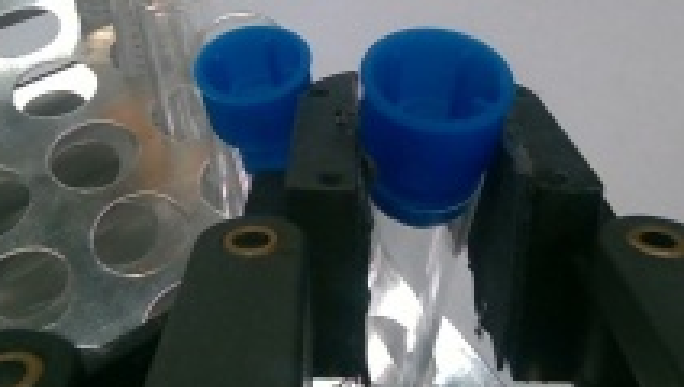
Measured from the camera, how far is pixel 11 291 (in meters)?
0.131

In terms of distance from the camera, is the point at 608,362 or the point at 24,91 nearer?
the point at 608,362

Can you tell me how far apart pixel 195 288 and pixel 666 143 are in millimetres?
232

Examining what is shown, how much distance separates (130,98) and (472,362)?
97 millimetres

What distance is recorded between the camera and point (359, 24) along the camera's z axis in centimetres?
28.7

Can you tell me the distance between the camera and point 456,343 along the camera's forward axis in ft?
0.370

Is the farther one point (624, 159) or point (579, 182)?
point (624, 159)

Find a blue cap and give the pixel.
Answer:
(437,114)

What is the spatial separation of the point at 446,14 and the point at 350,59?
0.170 ft

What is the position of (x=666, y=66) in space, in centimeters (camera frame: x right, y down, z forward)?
(13.2, -5.2, 28.0)

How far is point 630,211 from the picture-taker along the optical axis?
0.237 meters

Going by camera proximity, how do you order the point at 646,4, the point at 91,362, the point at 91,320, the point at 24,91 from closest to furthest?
the point at 91,362, the point at 91,320, the point at 24,91, the point at 646,4

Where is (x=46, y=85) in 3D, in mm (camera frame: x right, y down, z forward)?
(-69, -25, 160)

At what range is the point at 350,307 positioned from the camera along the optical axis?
0.084m

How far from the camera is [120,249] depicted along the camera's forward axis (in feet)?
0.450

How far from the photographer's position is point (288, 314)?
0.064m

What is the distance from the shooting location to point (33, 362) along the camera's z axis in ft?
0.206

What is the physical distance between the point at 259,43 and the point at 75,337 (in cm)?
6.1
